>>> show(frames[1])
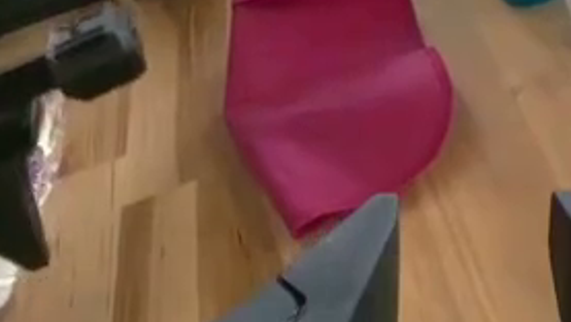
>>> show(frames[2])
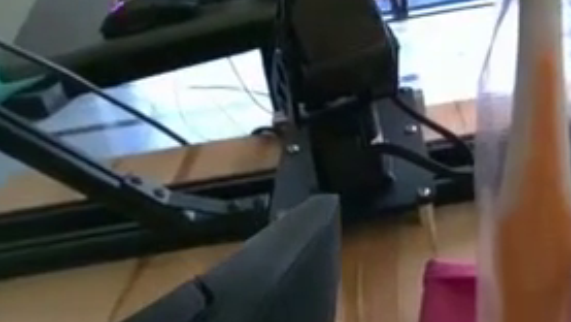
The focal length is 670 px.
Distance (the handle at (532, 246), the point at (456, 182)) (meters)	0.430
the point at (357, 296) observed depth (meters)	0.451
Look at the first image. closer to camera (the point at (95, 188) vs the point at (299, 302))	point at (299, 302)
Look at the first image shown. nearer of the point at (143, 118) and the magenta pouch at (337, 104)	magenta pouch at (337, 104)
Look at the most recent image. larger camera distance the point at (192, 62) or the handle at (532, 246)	point at (192, 62)
